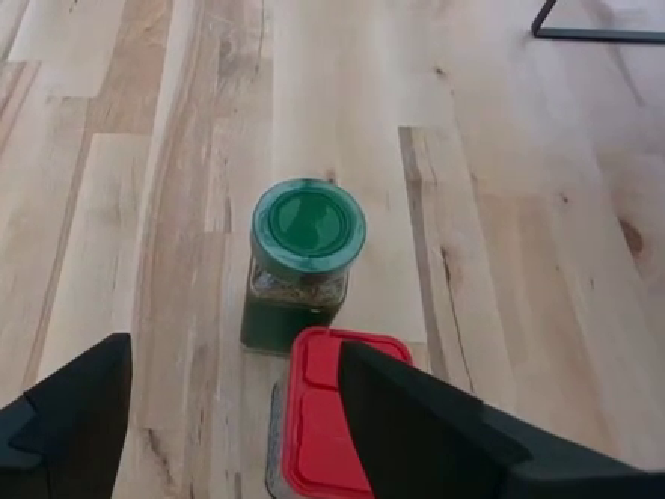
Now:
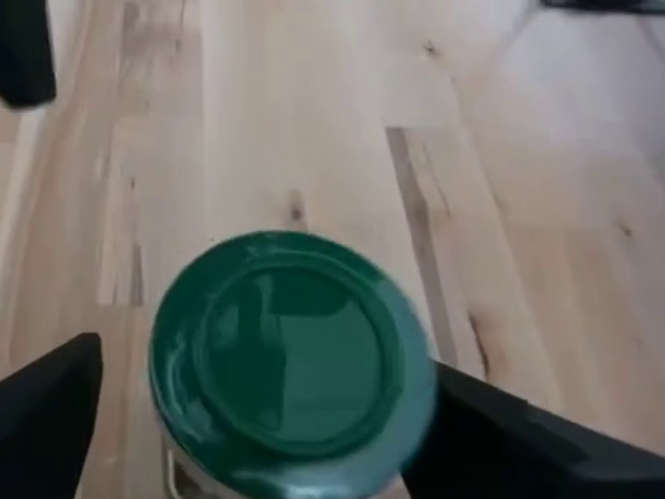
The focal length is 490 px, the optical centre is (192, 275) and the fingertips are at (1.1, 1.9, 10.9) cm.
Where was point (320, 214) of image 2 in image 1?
[347, 182]
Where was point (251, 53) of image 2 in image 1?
[307, 75]
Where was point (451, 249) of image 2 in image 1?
[435, 207]
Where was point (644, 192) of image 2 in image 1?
[586, 173]
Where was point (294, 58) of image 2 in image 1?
[338, 78]
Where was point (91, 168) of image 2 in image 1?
[199, 151]
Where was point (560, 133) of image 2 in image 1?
[530, 131]
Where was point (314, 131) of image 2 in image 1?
[347, 129]
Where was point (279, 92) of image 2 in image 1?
[326, 103]
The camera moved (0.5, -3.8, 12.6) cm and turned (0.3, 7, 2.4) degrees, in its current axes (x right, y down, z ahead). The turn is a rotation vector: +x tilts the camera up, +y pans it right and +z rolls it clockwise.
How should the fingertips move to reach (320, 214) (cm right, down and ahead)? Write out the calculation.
Same point in image 1: (347, 182)
Lens distortion: small
Corrected for the turn = (347, 182) rotated by (-0.3, -7, -2.4) degrees = (279, 182)
Disparity in x = 279 - 320 = -41 px
Pixels from centre = 279 - 192 = 87 px
Depth = (focal length * move right - pixels from centre * move ahead) / disparity = (490 * 0.5 - 87 * 12.6) / (-41) = (245 - 1096.2) / (-41) = -851.2 / (-41) = 20.8 cm
Right of the camera = (x - centre x) * depth / focal length = (320 - 192) * 20.8 / 490 = 5.4 cm
Down from the camera = (y - centre y) * depth / focal length = (214 - 275) * 20.8 / 490 = -2.6 cm
From the fingertips = (right, down, depth) - fingertips = (5.4, -2.6, 20.8) - (1.1, 1.9, 10.9) = (4.3, -4.5, 9.9) cm
Between the fingers? no
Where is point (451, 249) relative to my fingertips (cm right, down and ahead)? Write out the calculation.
Same point in image 1: (435, 207)
Lens distortion: small
Corrected for the turn = (435, 207) rotated by (-0.3, -7, -2.4) degrees = (361, 205)
Disparity in x = 361 - 451 = -90 px
Pixels from centre = 361 - 192 = 169 px
Depth = (focal length * move right - pixels from centre * move ahead) / disparity = (490 * 0.5 - 169 * 12.6) / (-90) = (245 - 2129.4) / (-90) = -1884.4 / (-90) = 20.9 cm
Right of the camera: about 11.2 cm
Down from the camera: about -1.1 cm
From the fingertips = (right, down, depth) - fingertips = (11.2, -1.1, 20.9) - (1.1, 1.9, 10.9) = (10.1, -3.0, 10.0) cm
Between the fingers? no
